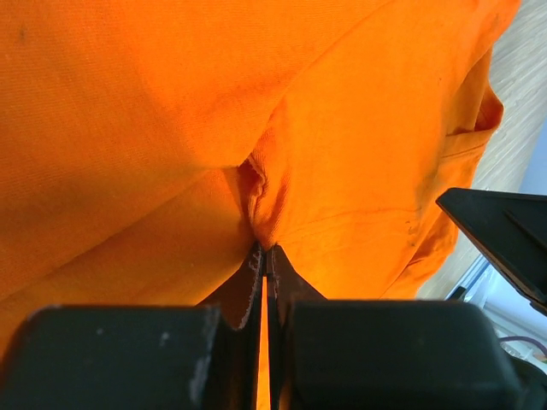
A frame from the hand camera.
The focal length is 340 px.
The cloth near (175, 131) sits 7.2 centimetres from the gripper's fingertips.
